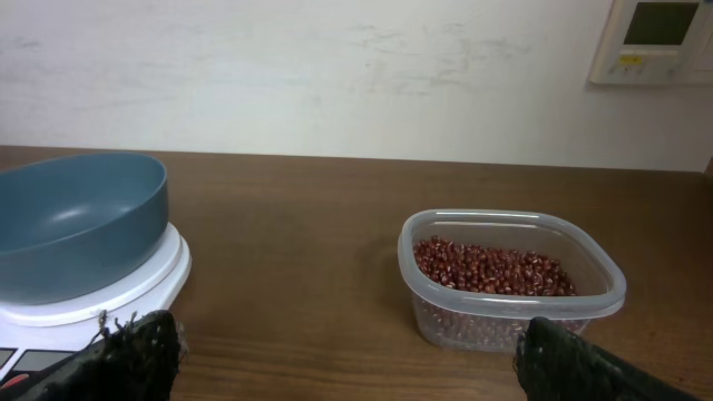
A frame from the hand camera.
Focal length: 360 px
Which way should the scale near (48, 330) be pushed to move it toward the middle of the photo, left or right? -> right
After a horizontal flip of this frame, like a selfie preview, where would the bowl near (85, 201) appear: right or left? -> right
